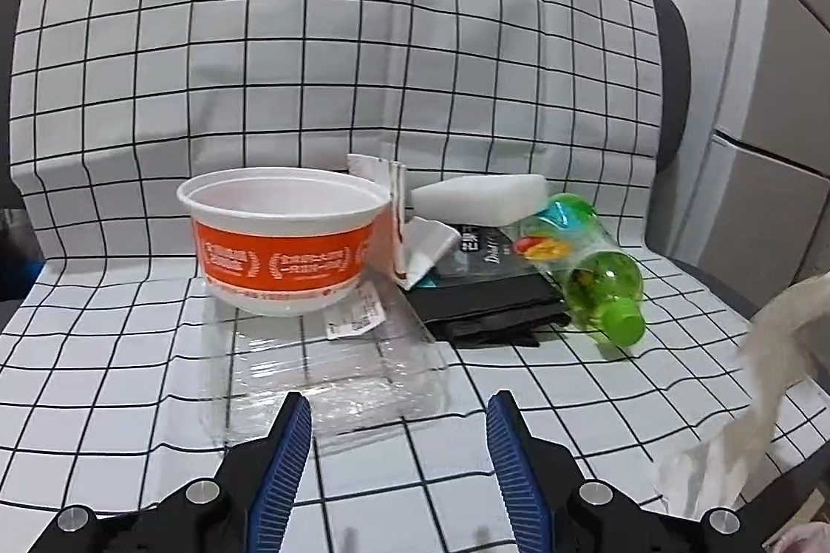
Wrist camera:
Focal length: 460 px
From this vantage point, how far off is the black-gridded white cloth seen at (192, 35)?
Approx. 30 centimetres.
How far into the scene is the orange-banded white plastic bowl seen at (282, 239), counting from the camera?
Approx. 25 centimetres.
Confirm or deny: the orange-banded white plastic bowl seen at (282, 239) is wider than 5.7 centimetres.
Yes.
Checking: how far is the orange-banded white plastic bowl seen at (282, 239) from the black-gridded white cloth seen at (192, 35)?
Approx. 21 centimetres.
